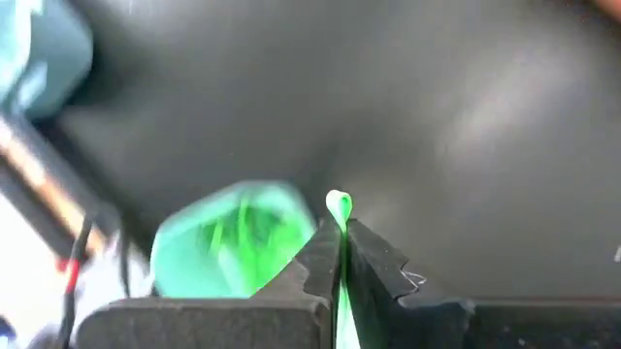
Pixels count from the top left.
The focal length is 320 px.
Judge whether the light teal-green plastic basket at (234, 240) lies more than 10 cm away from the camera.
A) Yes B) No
A) Yes
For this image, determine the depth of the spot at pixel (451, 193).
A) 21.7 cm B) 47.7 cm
A) 21.7 cm
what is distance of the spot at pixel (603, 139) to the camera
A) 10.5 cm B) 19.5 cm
B) 19.5 cm
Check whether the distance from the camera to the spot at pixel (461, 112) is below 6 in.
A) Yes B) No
B) No
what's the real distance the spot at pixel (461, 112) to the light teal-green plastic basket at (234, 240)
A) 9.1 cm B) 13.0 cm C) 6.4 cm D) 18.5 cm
D) 18.5 cm
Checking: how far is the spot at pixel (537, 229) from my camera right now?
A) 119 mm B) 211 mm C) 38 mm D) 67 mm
B) 211 mm
